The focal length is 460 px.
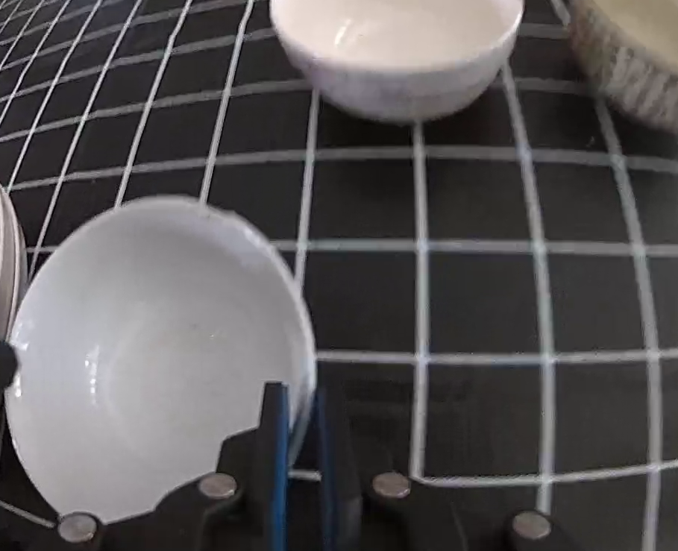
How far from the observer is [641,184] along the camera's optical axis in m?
0.184

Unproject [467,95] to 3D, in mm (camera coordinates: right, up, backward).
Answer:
(53, 72, -170)

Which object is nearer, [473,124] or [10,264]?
[10,264]

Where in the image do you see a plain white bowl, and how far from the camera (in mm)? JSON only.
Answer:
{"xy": [151, 347], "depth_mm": 162}

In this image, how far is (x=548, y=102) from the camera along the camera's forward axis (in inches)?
8.10

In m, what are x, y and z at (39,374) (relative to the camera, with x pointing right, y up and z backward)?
(-0.109, -0.037, -0.139)

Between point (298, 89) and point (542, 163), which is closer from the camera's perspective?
point (542, 163)

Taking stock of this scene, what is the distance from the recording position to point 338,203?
19.9 cm

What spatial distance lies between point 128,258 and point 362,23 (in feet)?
0.532

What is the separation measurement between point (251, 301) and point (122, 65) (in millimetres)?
224

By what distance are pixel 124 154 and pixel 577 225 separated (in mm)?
234

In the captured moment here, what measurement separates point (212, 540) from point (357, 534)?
0.025 metres

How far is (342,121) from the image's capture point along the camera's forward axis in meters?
0.216

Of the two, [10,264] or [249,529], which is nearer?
[249,529]

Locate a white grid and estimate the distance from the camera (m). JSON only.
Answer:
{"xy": [562, 295], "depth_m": 0.172}

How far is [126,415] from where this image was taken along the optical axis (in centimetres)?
15.6

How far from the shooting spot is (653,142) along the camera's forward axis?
191 mm

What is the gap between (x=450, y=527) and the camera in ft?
0.220

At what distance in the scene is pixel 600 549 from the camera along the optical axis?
5.20 inches
